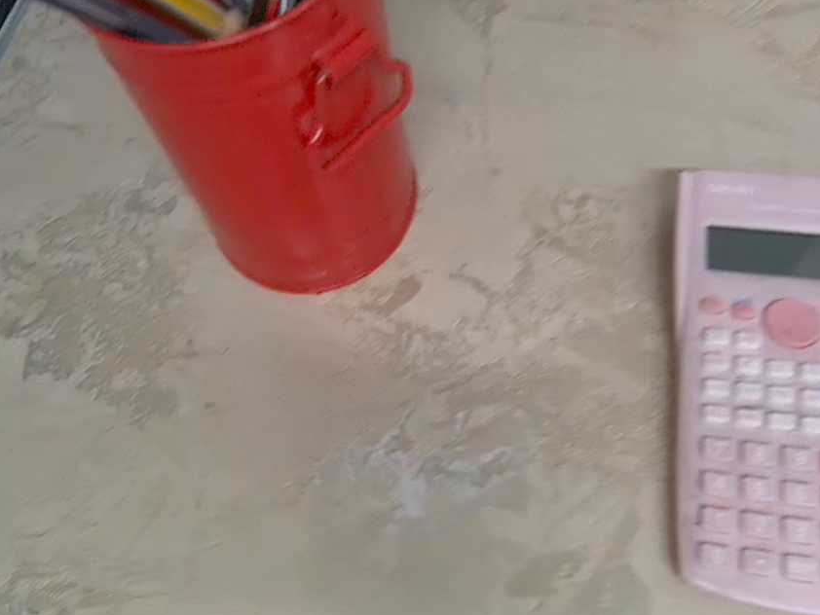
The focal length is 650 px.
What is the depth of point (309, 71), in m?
0.188
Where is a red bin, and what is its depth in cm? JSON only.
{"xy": [276, 106], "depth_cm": 19.2}
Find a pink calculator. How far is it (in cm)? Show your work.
Location: (795, 261)
Endpoints: (795, 178), (797, 611)
Size in pixels = sqrt((797 - 795)^2 + (611 - 178)^2) = 433 px
Real size ≈ 15.2 cm
Depth = focal length * real size / size in pixels = 650 * 15.2 / 433 = 22.8 cm
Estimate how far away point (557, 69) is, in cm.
30.9
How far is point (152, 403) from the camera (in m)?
0.263
